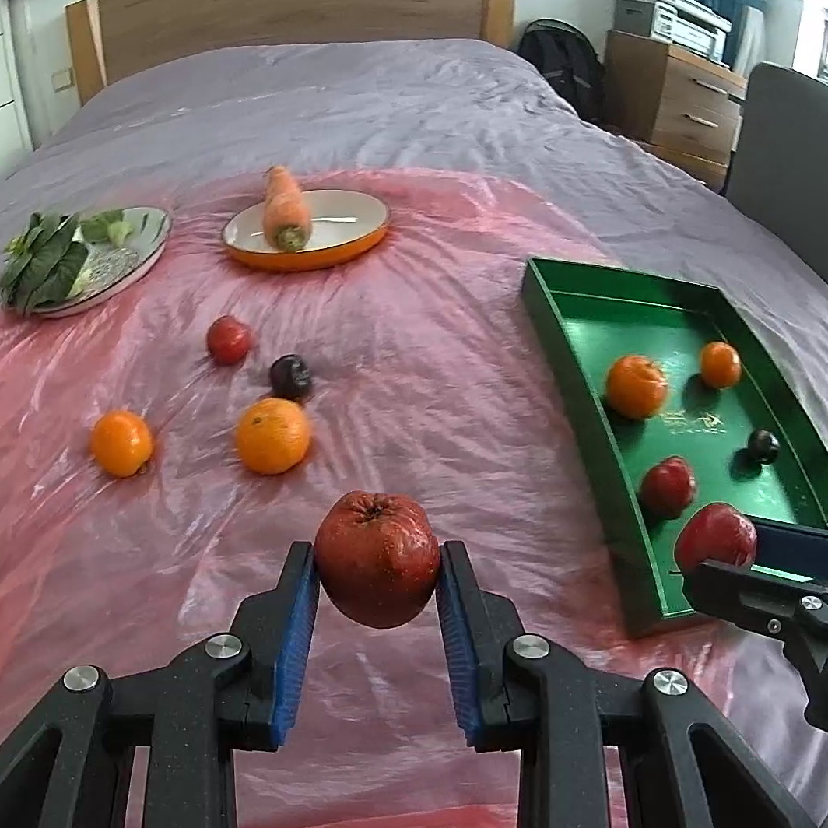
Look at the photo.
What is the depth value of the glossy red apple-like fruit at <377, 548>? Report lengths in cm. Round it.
Approx. 11 centimeters

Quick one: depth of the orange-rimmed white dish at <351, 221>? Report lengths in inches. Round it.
Approx. 18 inches

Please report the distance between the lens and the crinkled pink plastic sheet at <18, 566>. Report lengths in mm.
Approx. 219 millimeters

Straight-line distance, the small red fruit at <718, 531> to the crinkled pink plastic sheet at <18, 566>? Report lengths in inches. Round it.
Approx. 13 inches

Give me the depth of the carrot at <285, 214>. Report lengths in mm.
Approx. 407 millimeters

